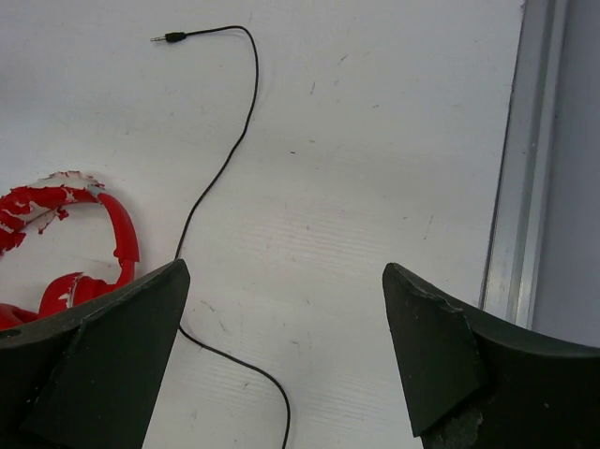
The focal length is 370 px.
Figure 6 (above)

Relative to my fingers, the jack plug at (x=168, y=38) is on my left.
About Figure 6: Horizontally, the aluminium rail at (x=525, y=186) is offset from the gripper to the right.
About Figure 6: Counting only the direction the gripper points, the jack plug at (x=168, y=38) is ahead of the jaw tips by 30.2 cm.
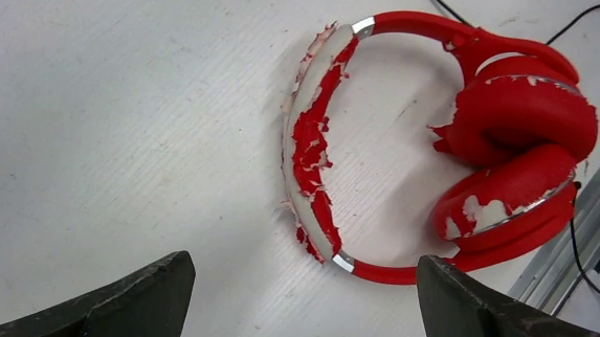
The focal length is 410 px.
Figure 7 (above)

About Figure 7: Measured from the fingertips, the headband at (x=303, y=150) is 9.7 cm away.
